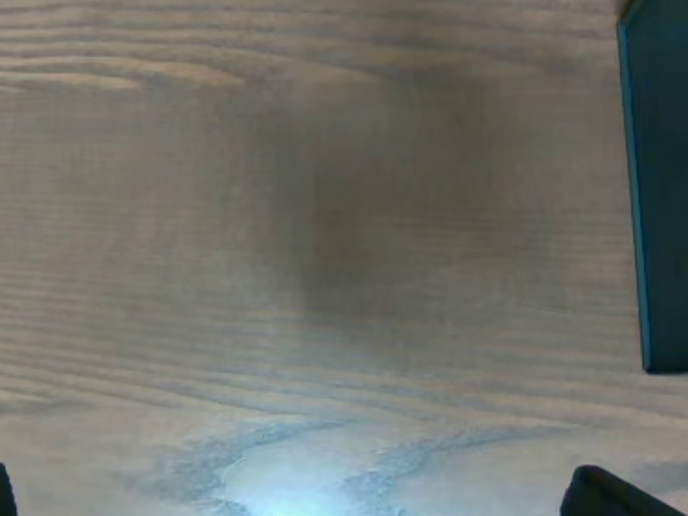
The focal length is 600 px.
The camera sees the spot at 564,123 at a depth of 32.2 cm.
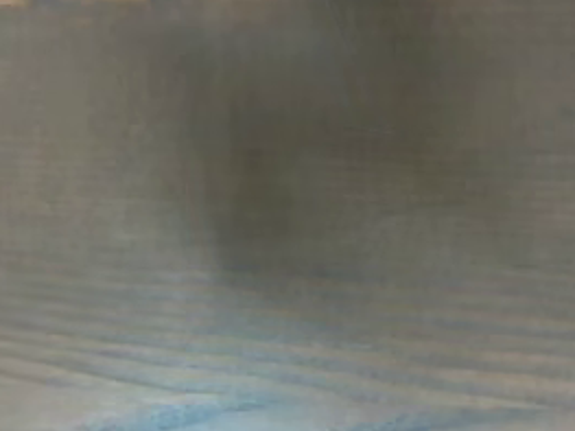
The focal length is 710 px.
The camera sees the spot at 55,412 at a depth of 29.5 cm.
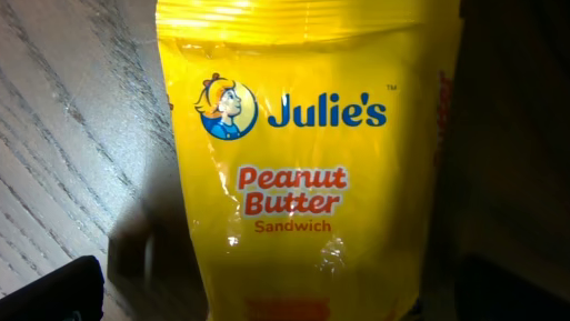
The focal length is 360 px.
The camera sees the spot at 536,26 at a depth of 9.0 cm.
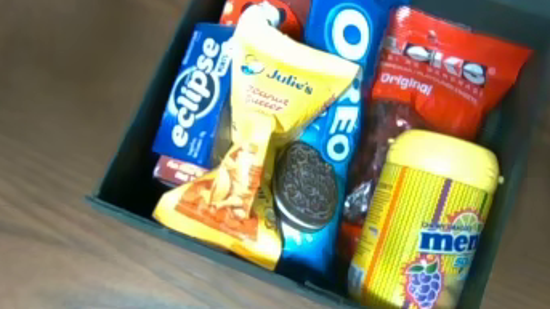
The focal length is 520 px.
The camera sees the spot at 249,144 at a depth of 25.2 cm.
